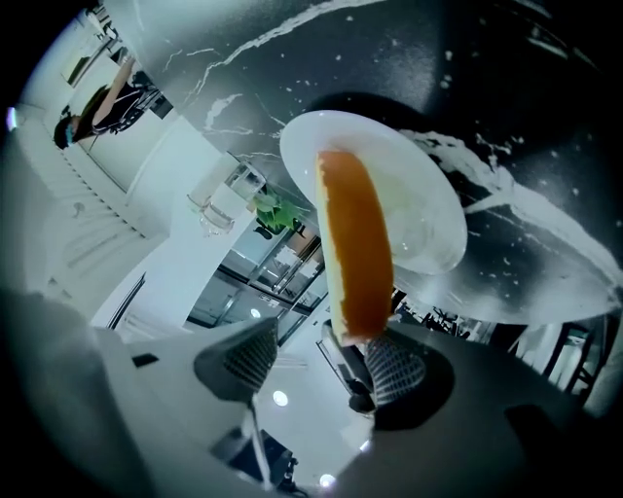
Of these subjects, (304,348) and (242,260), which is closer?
(242,260)

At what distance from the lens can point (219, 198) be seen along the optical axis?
0.928 feet

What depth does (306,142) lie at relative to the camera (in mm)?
73

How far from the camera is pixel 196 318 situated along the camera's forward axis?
3.179 meters

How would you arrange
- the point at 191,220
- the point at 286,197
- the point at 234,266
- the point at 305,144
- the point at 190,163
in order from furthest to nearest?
the point at 234,266
the point at 191,220
the point at 190,163
the point at 286,197
the point at 305,144

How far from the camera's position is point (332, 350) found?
159mm

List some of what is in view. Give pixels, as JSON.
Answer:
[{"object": "plate", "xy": [427, 195]}, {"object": "bread", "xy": [355, 243]}]

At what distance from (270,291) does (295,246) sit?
1.458 meters

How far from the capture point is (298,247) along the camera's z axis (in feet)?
12.769

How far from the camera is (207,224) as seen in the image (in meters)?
0.292

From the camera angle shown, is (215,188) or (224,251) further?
(224,251)

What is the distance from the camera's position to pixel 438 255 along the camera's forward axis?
0.255 ft

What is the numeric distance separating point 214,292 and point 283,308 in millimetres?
2104

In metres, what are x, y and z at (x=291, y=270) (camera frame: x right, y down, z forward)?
(-0.662, 0.638, 4.009)

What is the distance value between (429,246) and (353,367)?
147 mm

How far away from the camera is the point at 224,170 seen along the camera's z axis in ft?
1.087

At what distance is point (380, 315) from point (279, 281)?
4157 millimetres

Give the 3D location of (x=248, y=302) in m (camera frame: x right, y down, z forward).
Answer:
(-1.890, 1.563, 3.818)
